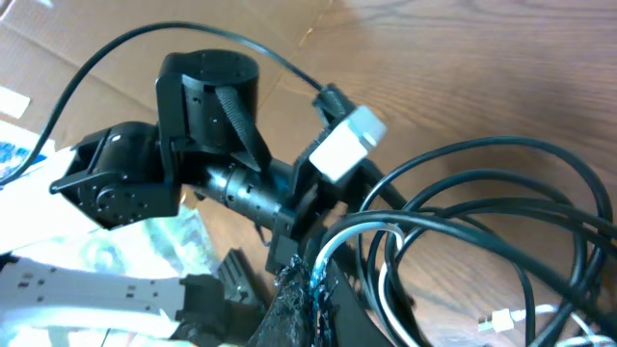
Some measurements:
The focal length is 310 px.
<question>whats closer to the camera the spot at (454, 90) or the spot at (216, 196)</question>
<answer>The spot at (216, 196)</answer>
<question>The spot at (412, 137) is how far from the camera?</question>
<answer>19.2 inches</answer>
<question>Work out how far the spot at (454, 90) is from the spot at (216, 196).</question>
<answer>15.6 inches</answer>
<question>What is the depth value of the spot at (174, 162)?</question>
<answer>9.3 inches</answer>
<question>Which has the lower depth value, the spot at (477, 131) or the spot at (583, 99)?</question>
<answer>The spot at (583, 99)</answer>
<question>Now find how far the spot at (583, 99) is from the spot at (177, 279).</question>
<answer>21.4 inches</answer>
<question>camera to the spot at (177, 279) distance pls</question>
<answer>17.0 inches</answer>
